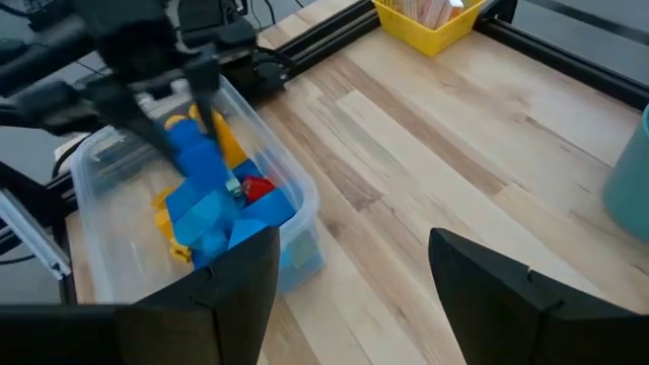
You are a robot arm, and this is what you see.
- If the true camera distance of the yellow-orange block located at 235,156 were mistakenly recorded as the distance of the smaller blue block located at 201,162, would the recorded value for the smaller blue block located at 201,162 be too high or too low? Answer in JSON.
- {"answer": "too high"}
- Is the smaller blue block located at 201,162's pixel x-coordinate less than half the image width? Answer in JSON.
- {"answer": "yes"}
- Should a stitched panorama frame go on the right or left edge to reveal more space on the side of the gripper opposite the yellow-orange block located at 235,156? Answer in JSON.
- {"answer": "right"}
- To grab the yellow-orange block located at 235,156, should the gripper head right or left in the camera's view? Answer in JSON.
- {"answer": "left"}
